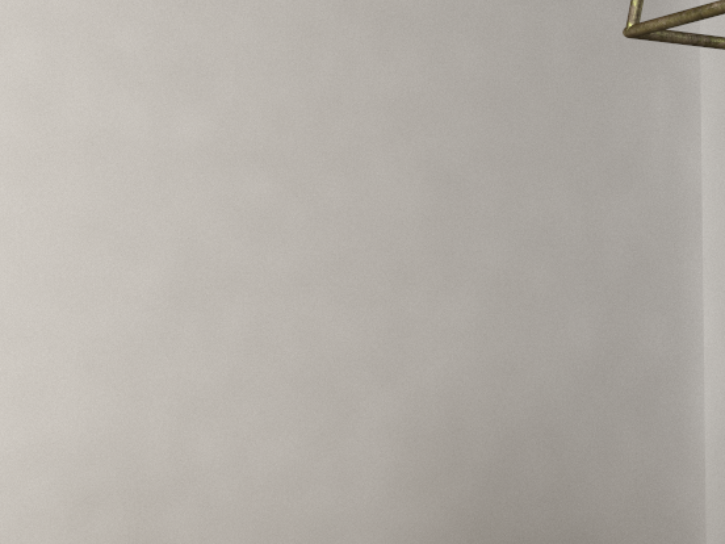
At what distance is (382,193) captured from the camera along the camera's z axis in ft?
11.1

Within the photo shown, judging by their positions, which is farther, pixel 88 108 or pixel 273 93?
pixel 273 93

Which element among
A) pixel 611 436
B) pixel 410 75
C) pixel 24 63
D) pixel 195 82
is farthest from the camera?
pixel 611 436

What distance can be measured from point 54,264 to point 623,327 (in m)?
1.83

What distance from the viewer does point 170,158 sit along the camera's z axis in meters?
3.12

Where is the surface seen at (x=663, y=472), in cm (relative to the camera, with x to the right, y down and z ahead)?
(102, 68, 387)

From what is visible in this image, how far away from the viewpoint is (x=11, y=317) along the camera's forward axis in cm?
294

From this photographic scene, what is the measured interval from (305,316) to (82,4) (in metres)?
1.00

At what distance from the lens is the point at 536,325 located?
11.9ft

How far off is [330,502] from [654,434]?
120 centimetres

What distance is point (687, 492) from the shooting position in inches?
154

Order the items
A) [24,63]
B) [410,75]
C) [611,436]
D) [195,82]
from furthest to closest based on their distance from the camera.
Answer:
[611,436] → [410,75] → [195,82] → [24,63]

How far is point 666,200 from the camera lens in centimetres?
388

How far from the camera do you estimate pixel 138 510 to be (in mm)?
3079

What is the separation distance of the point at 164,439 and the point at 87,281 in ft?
1.50

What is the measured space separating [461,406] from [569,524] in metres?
0.57

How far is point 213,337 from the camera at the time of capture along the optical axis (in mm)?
3168

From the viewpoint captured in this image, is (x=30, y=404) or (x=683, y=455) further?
(x=683, y=455)

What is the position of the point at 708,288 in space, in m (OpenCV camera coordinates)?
(1.19, 0.06, 3.93)

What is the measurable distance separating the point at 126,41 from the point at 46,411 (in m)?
0.96

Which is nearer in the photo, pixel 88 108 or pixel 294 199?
pixel 88 108

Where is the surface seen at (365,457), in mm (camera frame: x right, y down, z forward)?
(11, 535, 3370)

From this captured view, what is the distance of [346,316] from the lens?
3343 millimetres
